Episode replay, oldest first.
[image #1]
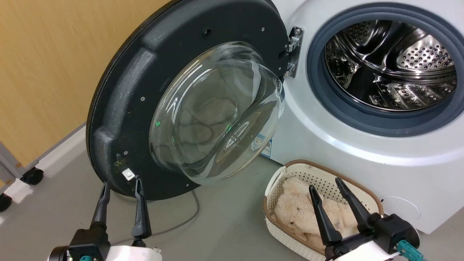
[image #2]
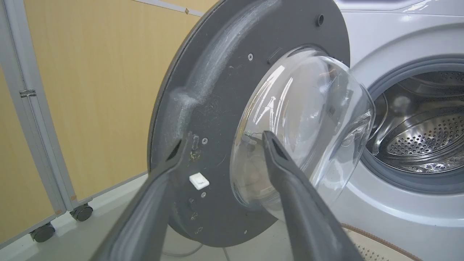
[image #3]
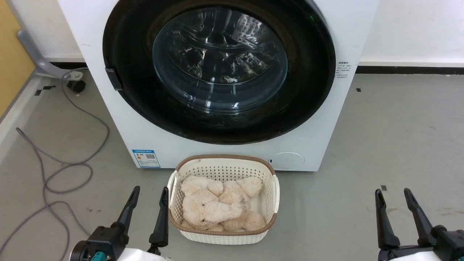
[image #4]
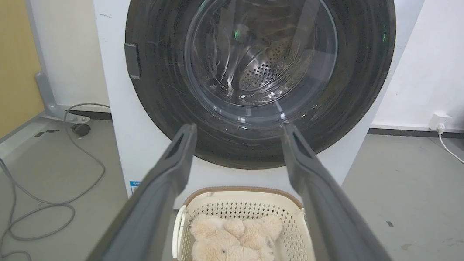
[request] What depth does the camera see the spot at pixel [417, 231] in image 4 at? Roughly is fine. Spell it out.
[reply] Sixty-seven centimetres
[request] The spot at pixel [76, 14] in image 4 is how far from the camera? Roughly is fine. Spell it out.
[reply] Eighty-two centimetres
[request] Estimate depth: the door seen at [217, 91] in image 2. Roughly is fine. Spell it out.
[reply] Eighteen centimetres
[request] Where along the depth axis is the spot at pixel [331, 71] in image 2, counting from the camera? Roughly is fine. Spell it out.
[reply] Twenty-five centimetres
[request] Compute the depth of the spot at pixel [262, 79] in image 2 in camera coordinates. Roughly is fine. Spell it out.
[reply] Twenty-one centimetres
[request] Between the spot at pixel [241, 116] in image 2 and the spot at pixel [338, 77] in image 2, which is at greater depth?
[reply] The spot at pixel [338, 77] in image 2
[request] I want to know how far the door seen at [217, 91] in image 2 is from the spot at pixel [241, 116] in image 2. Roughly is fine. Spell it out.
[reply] Five centimetres
